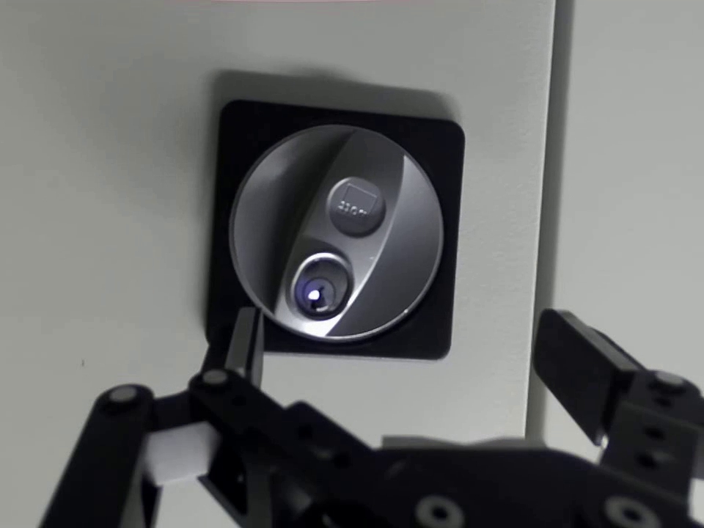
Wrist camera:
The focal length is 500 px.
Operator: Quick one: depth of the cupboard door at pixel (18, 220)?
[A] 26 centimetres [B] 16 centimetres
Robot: B
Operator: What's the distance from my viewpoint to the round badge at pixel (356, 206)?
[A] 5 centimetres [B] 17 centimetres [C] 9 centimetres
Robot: B
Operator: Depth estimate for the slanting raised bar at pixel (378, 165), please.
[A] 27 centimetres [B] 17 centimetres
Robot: B
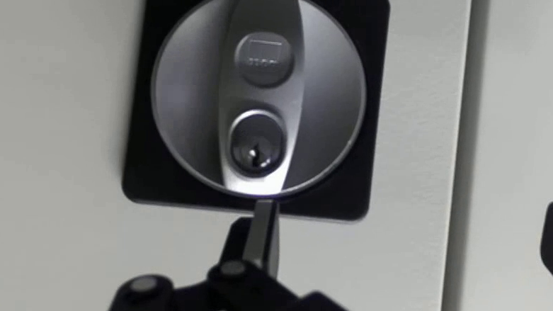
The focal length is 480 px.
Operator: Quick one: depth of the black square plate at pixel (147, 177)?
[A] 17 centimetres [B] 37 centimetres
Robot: A
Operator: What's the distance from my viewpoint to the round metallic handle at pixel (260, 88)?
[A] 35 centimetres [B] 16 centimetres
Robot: B
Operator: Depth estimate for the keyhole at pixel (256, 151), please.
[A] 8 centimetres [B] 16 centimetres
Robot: B
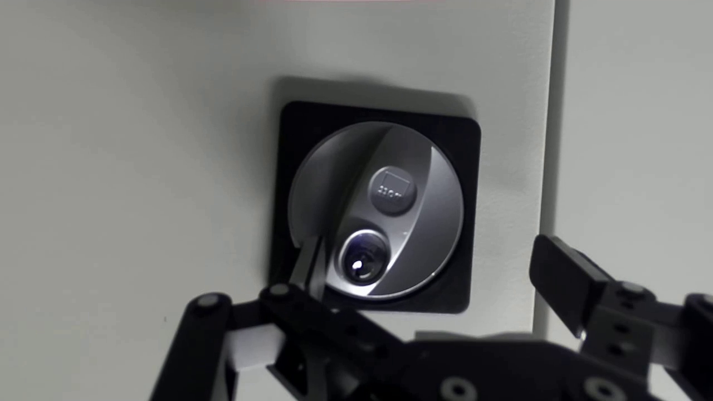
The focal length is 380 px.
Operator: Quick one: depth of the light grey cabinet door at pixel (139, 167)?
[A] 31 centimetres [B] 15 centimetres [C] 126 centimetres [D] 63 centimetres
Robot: B
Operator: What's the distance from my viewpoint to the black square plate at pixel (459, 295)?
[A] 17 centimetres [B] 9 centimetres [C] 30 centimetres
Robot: A
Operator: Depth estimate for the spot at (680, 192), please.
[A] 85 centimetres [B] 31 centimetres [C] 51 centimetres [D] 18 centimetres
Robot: D
